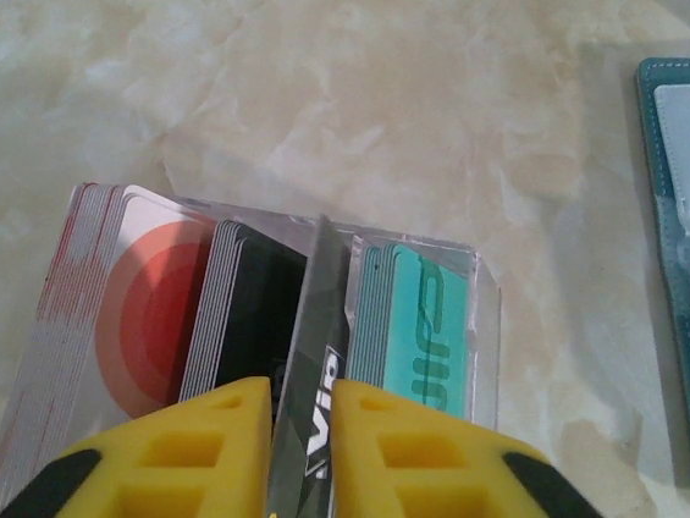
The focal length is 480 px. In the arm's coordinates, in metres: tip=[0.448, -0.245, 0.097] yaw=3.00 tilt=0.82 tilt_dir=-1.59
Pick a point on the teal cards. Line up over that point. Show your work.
Teal cards: at (428, 323)
Spot straight below the gripper: (329, 406)
Gap right in the picture ≈ 0.030 m
Gap up in the picture ≈ 0.021 m
Picture right, in the arm's axes = (cos(yaw), sin(yaw)) = (cos(3.00), sin(3.00)) = (-0.990, 0.141)
Picture up, in the arm's axes = (-sin(yaw), cos(yaw)) = (-0.141, -0.990)
Move = gap right × picture right + gap up × picture up = 0.030 × (-0.990, 0.141) + 0.021 × (-0.141, -0.990) = (-0.033, -0.017) m
Goal = tip + move = (0.448, -0.245) + (-0.033, -0.017) = (0.415, -0.262) m
Length of the move = √((-0.033)² + (-0.017)²) = 0.037 m
Lined up before the move (within 0.02 m)? 0.037 ≥ 0.02, so no
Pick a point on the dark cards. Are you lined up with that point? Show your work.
Dark cards: at (244, 310)
Spot straight below the gripper: (329, 406)
Gap right in the picture ≈ -0.016 m
Gap up in the picture ≈ 0.022 m
Picture right, in the arm's axes = (cos(yaw), sin(yaw)) = (cos(3.00), sin(3.00)) = (-0.990, 0.141)
Picture up, in the arm's axes = (-sin(yaw), cos(yaw)) = (-0.141, -0.990)
Move = gap right × picture right + gap up × picture up = -0.016 × (-0.990, 0.141) + 0.022 × (-0.141, -0.990) = (0.013, -0.024) m
Goal = tip + move = (0.448, -0.245) + (0.013, -0.024) = (0.461, -0.269) m
Length of the move = √(0.013² + (-0.024)²) = 0.027 m
Lined up (within 0.02 m)? 0.027 ≥ 0.02, so no
